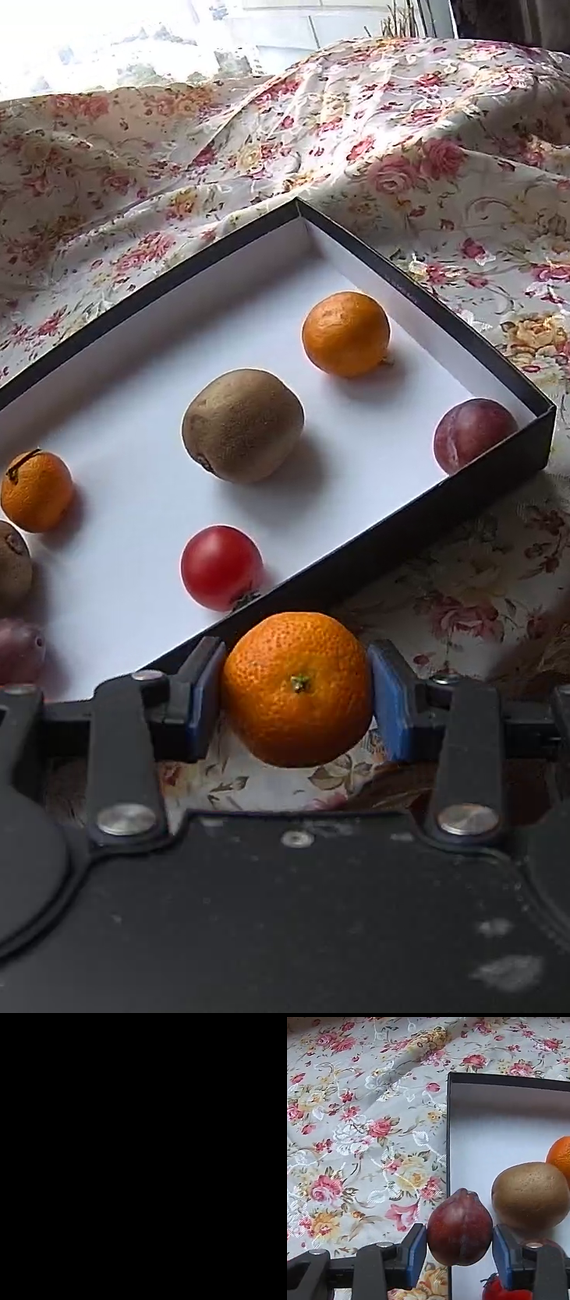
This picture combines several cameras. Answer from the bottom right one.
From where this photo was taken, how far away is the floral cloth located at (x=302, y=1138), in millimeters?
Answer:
270 mm
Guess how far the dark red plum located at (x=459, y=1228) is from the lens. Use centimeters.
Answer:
13.4 cm
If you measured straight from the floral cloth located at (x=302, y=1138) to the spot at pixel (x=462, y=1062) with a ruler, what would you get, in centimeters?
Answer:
18.3 cm
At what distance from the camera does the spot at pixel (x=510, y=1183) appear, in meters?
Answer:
0.206 m
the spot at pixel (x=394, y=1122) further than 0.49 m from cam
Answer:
no
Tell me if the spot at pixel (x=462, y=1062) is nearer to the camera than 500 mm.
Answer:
yes
